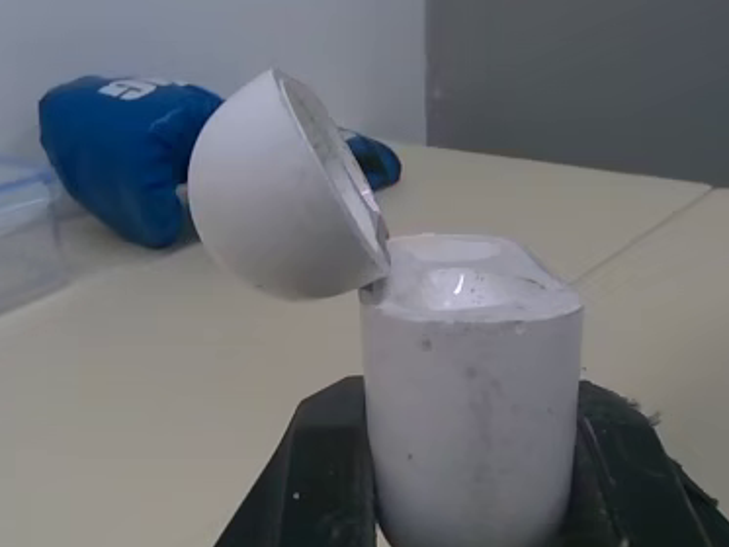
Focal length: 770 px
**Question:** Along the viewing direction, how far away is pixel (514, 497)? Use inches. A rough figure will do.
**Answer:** 3in or so.

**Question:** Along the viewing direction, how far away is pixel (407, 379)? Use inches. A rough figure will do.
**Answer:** 3in or so.

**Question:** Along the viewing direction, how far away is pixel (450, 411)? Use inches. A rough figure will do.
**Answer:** 3in or so.

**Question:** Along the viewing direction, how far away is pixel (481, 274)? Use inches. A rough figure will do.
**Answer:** 3in or so.

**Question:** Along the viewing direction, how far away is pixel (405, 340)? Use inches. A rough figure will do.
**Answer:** 3in or so.

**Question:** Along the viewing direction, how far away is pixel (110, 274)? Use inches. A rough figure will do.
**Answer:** 20in or so.

